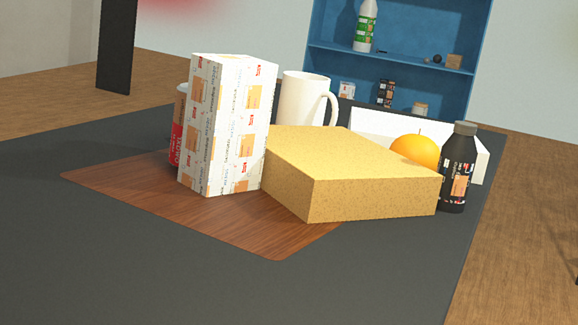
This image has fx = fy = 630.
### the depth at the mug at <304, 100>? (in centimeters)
104.5

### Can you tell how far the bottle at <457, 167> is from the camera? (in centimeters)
84.0

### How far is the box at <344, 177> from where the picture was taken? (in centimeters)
74.7

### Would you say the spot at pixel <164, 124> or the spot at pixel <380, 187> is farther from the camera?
spot at pixel <164, 124>

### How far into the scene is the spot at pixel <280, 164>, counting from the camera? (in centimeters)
78.6

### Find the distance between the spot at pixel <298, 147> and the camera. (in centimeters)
84.5

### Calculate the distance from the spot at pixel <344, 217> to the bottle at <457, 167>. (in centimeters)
18.5

